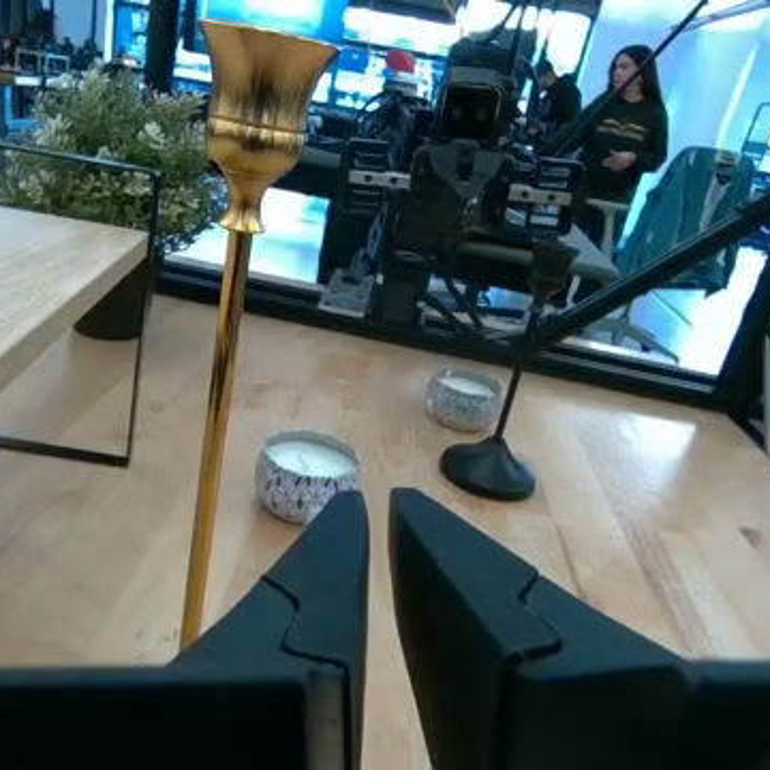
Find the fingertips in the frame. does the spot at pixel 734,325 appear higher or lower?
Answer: higher
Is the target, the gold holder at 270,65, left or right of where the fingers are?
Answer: left
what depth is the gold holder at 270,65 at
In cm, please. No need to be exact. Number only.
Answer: 15
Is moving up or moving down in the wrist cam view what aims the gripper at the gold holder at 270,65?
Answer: up
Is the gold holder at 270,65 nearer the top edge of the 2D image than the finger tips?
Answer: yes
